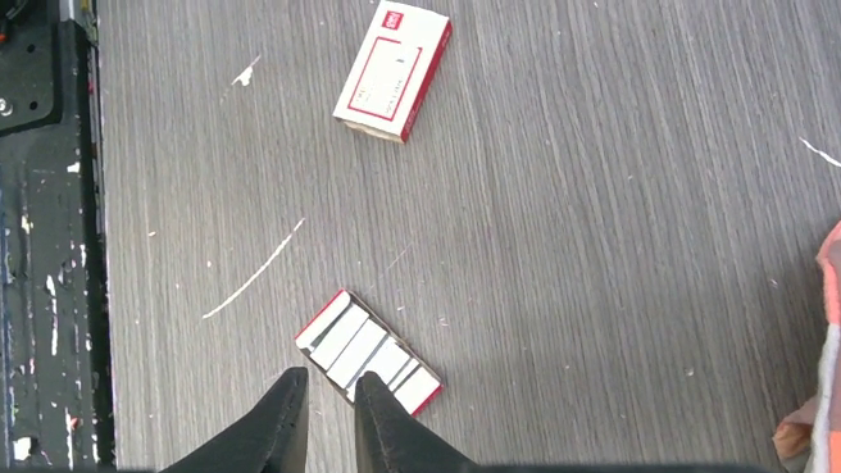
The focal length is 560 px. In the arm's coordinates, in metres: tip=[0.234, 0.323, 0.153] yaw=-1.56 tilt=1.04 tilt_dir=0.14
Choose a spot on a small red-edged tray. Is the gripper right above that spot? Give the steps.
Small red-edged tray: at (371, 355)
Going straight down, the gripper lands at: (391, 389)
Error right in the picture ~ -0.010 m
Error up in the picture ~ 0.017 m
Picture right, in the arm's axes = (cos(yaw), sin(yaw)) = (cos(-1.56), sin(-1.56)) = (0.011, -1.000)
Picture up, in the arm's axes = (-sin(yaw), cos(yaw)) = (1.000, 0.011)
Move = error right * picture right + error up * picture up = -0.010 * (0.011, -1.000) + 0.017 * (1.000, 0.011) = (0.017, 0.010) m
Target = tip + move = (0.234, 0.323) + (0.017, 0.010) = (0.251, 0.333) m
Distance to move = sqrt(0.017**2 + 0.010**2) = 0.01972 m
Lined up (within 0.02 m)? 0.01972 < 0.02, so yes
